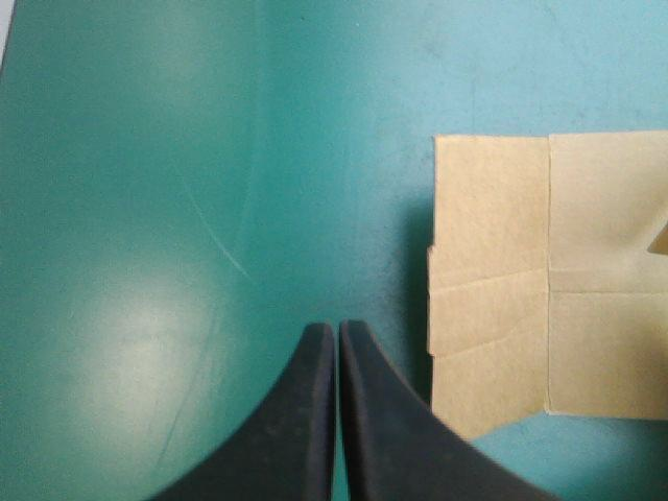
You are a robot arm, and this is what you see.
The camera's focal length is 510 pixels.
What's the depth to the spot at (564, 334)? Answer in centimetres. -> ~32.3 centimetres
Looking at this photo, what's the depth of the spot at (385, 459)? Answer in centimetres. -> ~6.6 centimetres
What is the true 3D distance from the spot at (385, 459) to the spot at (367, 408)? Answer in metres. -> ~0.015 metres
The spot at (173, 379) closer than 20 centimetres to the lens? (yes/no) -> no
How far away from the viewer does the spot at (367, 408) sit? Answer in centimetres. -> ~8.0 centimetres
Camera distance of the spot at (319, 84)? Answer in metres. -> ~0.364 metres
